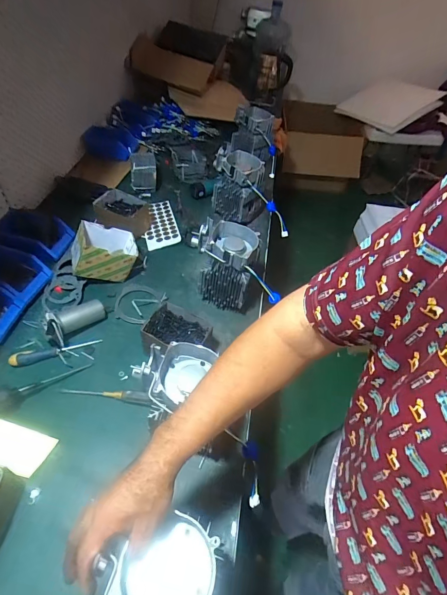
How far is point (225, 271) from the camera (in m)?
0.804
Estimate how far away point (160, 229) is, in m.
1.091
